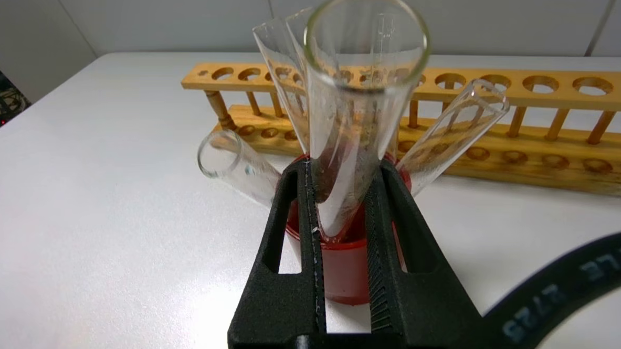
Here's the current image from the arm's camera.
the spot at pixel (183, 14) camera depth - 56 cm
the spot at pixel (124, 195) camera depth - 37 cm
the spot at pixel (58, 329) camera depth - 26 cm
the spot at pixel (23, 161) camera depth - 45 cm
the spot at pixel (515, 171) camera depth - 28 cm
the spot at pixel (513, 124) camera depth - 30 cm
